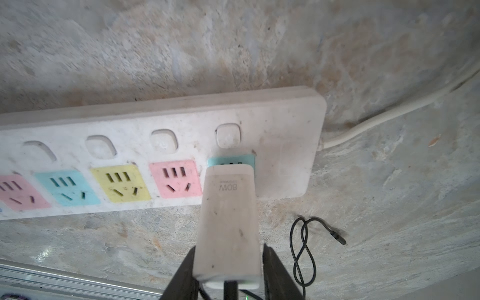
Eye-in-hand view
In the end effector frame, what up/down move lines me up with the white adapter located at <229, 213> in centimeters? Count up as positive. 2.7
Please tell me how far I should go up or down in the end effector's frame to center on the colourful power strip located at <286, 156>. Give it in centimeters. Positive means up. 3.7
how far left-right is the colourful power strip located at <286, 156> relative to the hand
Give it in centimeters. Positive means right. 3.7
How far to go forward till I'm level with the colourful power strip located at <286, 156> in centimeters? 4.5
